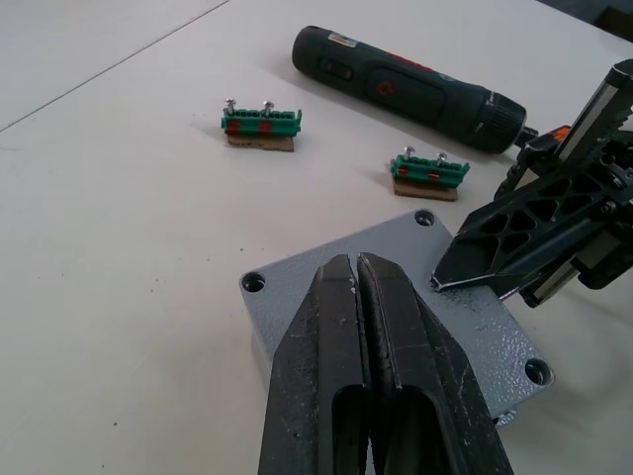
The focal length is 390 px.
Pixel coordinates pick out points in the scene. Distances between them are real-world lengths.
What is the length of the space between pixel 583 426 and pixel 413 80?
216 mm

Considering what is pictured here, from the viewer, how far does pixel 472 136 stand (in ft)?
0.885

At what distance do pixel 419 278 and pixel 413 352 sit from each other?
0.226 feet

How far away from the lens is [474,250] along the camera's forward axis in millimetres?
130

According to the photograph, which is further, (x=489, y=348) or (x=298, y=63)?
(x=298, y=63)

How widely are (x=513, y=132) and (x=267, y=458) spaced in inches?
10.61

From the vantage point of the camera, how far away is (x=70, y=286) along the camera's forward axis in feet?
0.543

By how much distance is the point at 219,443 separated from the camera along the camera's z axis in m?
0.145

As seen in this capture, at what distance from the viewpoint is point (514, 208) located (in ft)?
0.440

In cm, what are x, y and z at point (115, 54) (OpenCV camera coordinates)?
(-13.6, -12.1, 26.1)

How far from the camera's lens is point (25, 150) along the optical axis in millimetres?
202

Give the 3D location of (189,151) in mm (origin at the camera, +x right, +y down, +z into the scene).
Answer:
(-74, -48, 226)

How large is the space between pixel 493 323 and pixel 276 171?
150 millimetres

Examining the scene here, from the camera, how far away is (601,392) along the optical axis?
0.630ft

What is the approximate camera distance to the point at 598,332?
21.3 cm

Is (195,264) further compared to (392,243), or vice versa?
(195,264)

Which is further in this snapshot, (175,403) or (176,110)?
(176,110)

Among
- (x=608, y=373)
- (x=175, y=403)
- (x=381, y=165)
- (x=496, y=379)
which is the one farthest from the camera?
(x=381, y=165)

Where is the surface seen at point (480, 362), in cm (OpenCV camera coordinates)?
(4.9, 3.8, 11.6)

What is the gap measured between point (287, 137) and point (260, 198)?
5.2 centimetres

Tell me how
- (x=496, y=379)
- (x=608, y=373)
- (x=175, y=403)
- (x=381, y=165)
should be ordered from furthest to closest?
(x=381, y=165) > (x=608, y=373) > (x=175, y=403) > (x=496, y=379)

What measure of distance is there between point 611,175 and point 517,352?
8.2 centimetres

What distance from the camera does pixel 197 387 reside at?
154 mm
